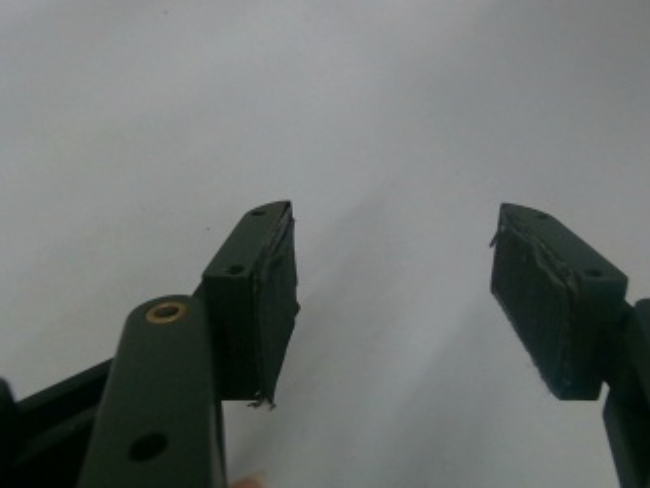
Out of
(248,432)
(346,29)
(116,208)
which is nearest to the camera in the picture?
(248,432)

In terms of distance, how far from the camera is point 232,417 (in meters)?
0.130

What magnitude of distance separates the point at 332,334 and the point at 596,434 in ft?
0.304

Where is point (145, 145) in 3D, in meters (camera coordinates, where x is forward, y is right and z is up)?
(0.161, -0.062, 0.034)

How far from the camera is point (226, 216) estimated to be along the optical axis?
0.503 ft

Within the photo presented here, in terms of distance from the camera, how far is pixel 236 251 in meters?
0.086

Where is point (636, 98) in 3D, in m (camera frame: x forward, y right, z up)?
(0.194, 0.147, 0.069)

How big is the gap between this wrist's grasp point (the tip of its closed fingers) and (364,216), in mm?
51

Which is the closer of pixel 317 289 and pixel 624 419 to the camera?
pixel 624 419

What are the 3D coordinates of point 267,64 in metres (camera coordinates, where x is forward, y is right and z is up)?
(0.179, -0.023, 0.072)

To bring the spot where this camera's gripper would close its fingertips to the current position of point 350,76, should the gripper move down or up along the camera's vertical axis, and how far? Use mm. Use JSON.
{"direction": "up", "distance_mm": 64}

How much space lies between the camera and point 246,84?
0.174 m

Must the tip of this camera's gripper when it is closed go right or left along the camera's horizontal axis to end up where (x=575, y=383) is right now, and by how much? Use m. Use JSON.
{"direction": "right", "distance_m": 0.031}

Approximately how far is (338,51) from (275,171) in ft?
0.209

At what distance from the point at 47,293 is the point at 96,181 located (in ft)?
0.128

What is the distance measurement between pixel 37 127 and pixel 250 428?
124 millimetres

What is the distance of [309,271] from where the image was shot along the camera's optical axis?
0.488ft

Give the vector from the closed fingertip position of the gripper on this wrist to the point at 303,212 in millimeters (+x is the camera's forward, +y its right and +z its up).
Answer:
(50, -22, 6)

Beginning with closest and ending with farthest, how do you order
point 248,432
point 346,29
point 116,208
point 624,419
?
point 624,419 → point 248,432 → point 116,208 → point 346,29

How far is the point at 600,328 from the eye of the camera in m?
0.073

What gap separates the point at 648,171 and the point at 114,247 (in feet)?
0.697

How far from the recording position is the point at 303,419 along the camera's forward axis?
0.131m

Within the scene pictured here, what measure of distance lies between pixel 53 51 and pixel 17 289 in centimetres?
9.0

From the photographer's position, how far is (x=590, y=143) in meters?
0.181

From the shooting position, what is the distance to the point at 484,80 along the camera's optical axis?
18.7 cm

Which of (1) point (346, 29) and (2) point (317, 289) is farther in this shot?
(1) point (346, 29)
